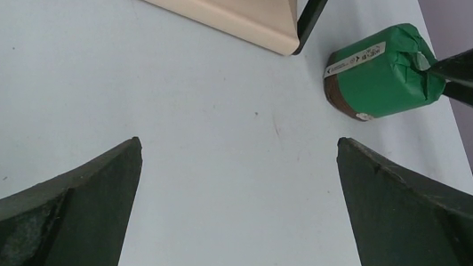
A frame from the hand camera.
Query: Figure out whether the green roll lies left or right of the hand.
Result: The answer is right.
Query: how far till the fingertips are even with the green roll
Measure in cm.
Result: 22.1 cm or so.
